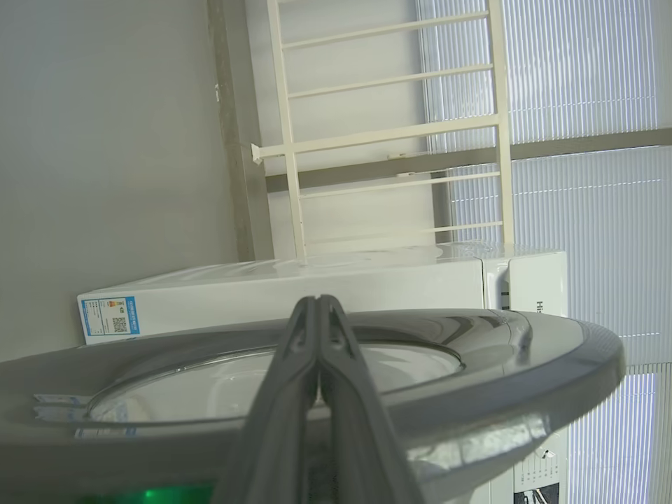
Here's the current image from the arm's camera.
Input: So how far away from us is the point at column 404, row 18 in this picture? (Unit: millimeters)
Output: Close to 1115 millimeters.
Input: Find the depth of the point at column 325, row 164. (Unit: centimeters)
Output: 120.7 centimeters from the camera.
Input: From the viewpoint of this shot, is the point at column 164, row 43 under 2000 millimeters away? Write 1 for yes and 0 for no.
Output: 1
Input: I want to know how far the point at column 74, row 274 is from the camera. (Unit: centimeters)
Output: It's about 58.1 centimeters away.
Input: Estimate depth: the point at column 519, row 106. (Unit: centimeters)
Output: 113.4 centimeters.
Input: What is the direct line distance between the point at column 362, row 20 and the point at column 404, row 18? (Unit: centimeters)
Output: It comes to 14.0 centimeters.
